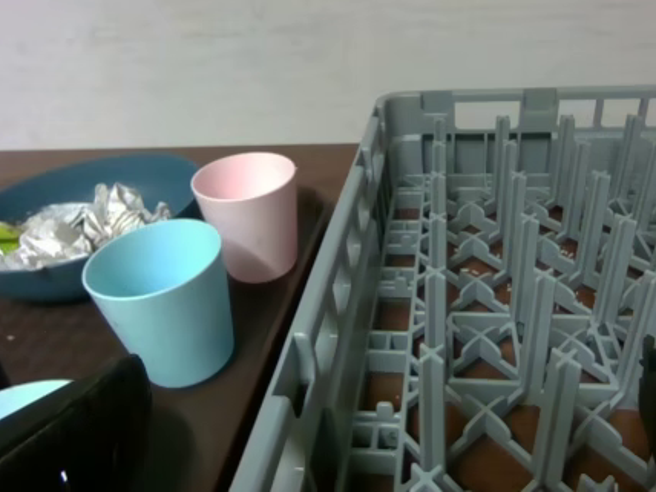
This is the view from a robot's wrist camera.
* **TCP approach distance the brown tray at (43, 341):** 205 mm
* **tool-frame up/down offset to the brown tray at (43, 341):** 154 mm down
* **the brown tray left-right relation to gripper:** left
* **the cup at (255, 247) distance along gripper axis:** 247 mm
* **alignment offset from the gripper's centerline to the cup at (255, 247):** 96 mm left and 102 mm down
